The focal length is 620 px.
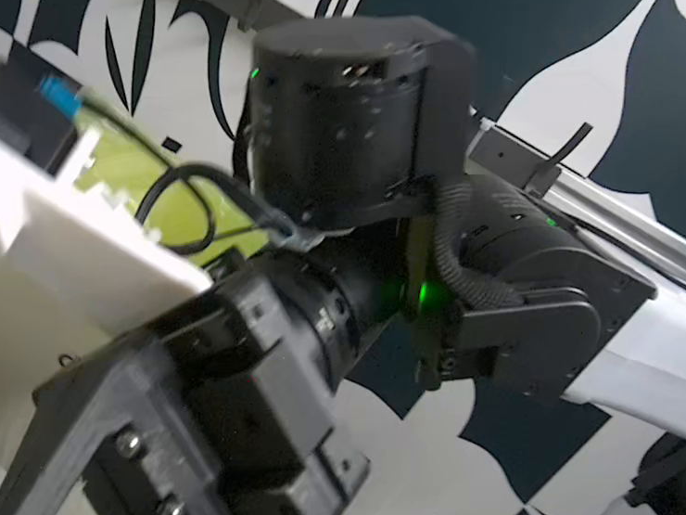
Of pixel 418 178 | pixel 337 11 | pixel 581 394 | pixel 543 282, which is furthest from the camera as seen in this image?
pixel 337 11

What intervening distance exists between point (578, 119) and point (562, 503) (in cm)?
38.6

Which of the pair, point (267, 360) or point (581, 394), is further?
point (581, 394)

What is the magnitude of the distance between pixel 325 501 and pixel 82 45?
634 mm

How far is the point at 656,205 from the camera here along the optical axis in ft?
2.160

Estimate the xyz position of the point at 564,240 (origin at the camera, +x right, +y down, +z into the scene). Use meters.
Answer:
(0.077, -0.004, 0.258)

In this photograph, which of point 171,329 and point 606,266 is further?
point 606,266

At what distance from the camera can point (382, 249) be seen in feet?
0.830

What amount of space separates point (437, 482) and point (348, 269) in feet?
1.911

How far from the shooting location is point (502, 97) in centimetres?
64.5

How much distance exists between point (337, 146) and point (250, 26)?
45.1cm

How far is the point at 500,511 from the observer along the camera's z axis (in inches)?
29.79

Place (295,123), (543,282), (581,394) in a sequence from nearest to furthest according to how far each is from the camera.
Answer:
1. (295,123)
2. (543,282)
3. (581,394)

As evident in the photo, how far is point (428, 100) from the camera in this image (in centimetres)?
21.4

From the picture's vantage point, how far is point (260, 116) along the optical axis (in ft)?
0.689

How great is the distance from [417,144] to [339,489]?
0.109 meters

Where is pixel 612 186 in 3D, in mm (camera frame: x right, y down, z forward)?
(232, -55, 656)

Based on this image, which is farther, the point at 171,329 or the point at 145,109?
the point at 145,109

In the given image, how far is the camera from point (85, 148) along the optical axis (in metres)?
0.171

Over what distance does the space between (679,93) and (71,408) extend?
2.031 ft

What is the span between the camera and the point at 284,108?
0.203m

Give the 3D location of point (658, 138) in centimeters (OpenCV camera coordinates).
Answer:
(26.2, -9.1, 64.4)

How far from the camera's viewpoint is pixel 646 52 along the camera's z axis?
24.73 inches
